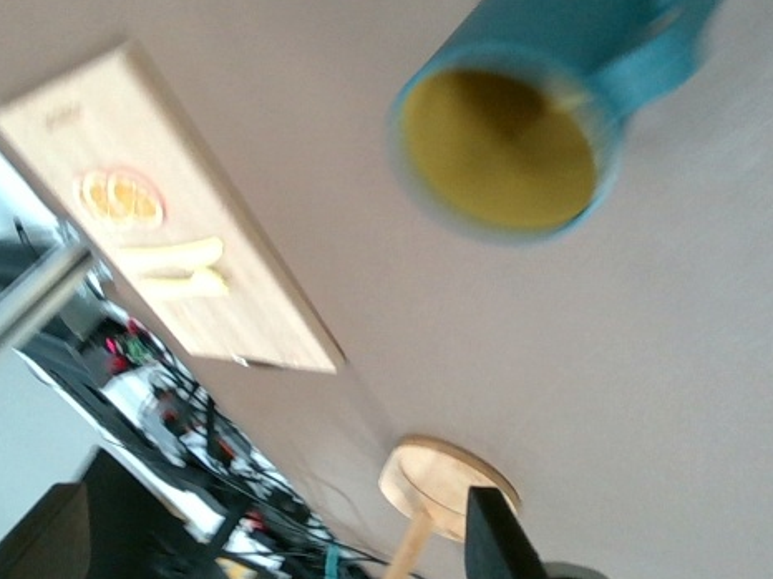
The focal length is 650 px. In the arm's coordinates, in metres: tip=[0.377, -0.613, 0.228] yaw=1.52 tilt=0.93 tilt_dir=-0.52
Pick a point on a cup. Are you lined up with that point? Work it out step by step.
Cup: at (616, 34)
Going straight down, the gripper lands at: (562, 58)
Gap right in the image: about 0.023 m
Gap up in the image: about 0.042 m
Image right, in the arm's axes = (cos(yaw), sin(yaw)) = (cos(1.52), sin(1.52)) = (0.051, 0.999)
Image up, in the arm's axes = (-sin(yaw), cos(yaw)) = (-0.999, 0.051)
Move = gap right * image right + gap up * image up = 0.023 * (0.051, 0.999) + 0.042 * (-0.999, 0.051) = (-0.041, 0.025) m
Target = tip + move = (0.377, -0.613) + (-0.041, 0.025) = (0.336, -0.588) m
Distance to move = sqrt((-0.041)^2 + 0.025^2) = 0.048 m
Lined up (within 0.02 m)? 0.048 >= 0.02, so no
